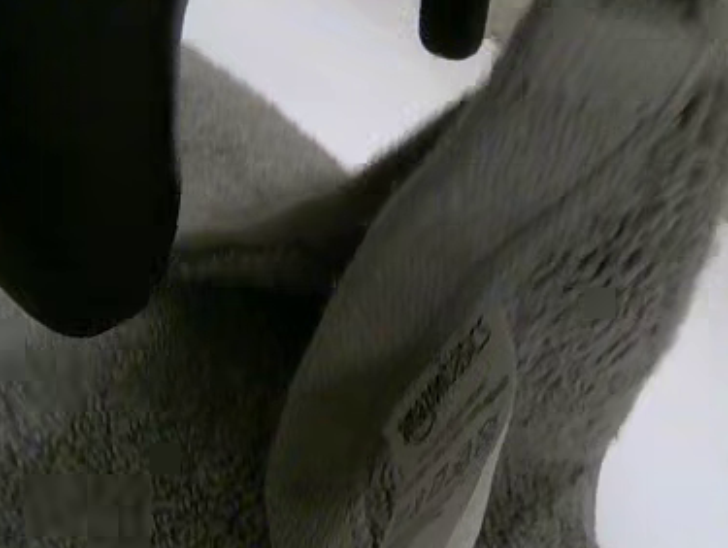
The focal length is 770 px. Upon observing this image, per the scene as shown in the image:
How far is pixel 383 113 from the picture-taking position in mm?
406

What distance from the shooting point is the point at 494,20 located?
0.585 metres

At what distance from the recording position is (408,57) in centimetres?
48.0

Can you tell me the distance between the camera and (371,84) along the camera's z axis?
0.424 meters

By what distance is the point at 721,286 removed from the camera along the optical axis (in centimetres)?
43.0
